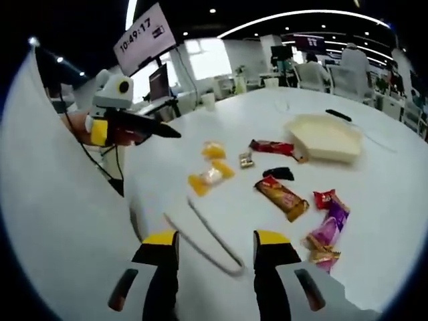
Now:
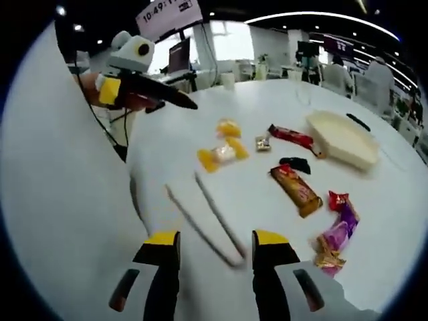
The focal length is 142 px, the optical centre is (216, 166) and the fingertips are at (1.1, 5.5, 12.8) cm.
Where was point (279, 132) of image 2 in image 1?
[261, 146]
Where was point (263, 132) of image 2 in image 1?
[246, 149]
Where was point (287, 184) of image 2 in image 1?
[272, 195]
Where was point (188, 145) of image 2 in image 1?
[179, 172]
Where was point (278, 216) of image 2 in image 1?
[267, 224]
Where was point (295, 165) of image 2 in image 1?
[278, 175]
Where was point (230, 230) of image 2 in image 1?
[226, 244]
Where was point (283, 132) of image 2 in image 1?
[264, 145]
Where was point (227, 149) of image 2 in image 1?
[213, 172]
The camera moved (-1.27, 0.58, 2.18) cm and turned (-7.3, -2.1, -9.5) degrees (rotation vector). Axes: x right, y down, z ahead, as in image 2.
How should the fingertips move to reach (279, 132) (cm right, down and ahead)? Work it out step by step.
In image 1: (261, 146)
Lens distortion: small
Without the rotation = (261, 146) rotated by (7.3, 2.1, 9.5) degrees = (272, 135)
Shift in x = 272 - 279 = -7 px, too small to triangulate
Depth by eye ~ 25.8 cm
Right of the camera ~ 12.7 cm
Down from the camera ~ -6.7 cm
From the fingertips = (right, down, depth) - fingertips = (12.7, -6.7, 25.8) - (1.1, 5.5, 12.8) = (11.6, -12.2, 13.0) cm
If I closed now, would that point be between the fingertips? no
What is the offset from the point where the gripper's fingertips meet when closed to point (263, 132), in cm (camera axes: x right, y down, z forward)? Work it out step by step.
In image 1: (246, 149)
Lens distortion: small
Without the rotation = (246, 149) rotated by (7.3, 2.1, 9.5) degrees = (256, 136)
Shift in x = 256 - 263 = -7 px, too small to triangulate
Depth by eye ~ 28.4 cm
Right of the camera ~ 10.1 cm
Down from the camera ~ -7.1 cm
From the fingertips = (right, down, depth) - fingertips = (10.1, -7.1, 28.4) - (1.1, 5.5, 12.8) = (9.0, -12.6, 15.6) cm
If I closed now, would that point be between the fingertips? no
